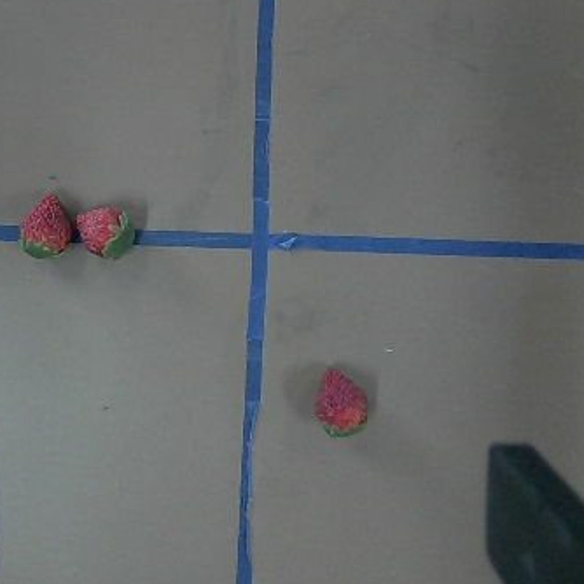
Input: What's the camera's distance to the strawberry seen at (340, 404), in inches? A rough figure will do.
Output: 19
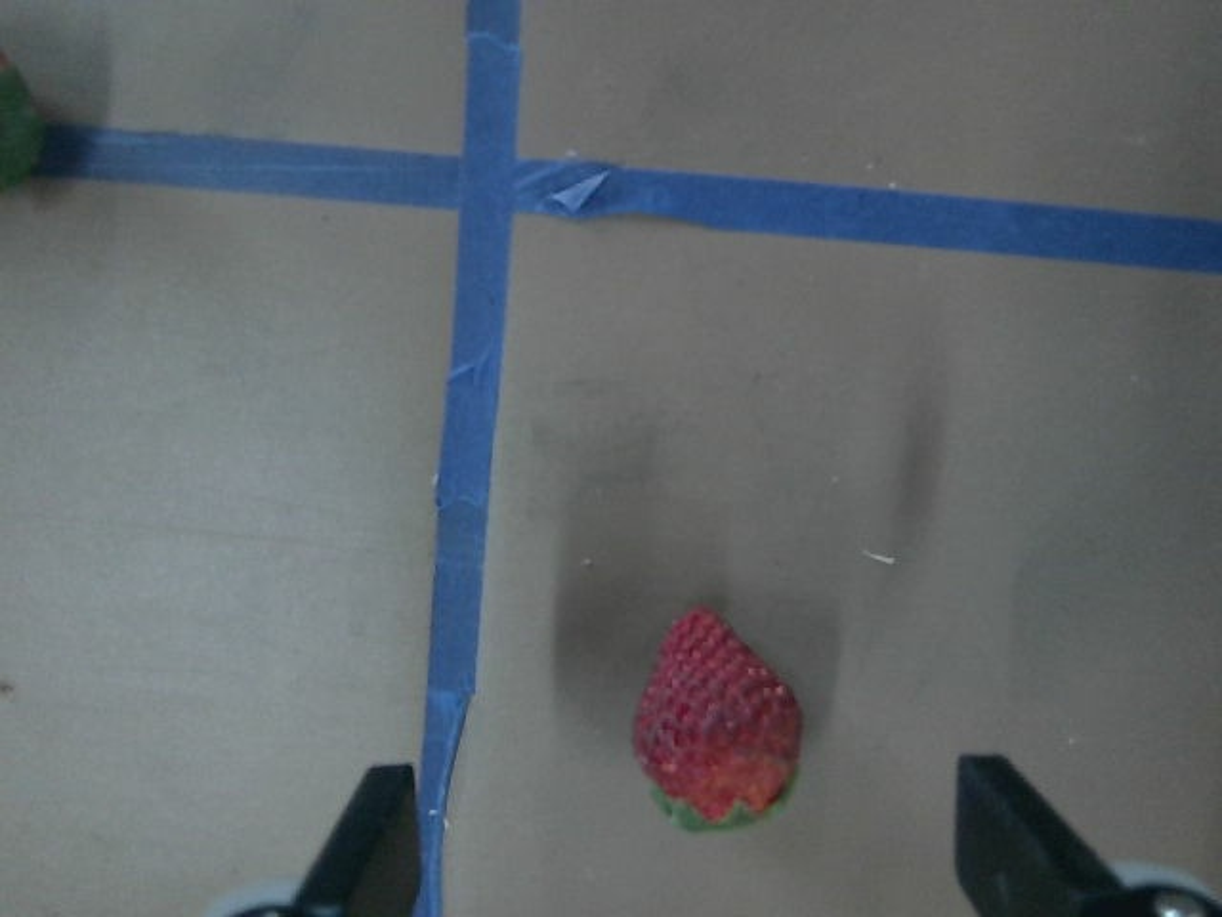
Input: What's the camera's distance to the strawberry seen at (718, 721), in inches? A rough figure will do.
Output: 6
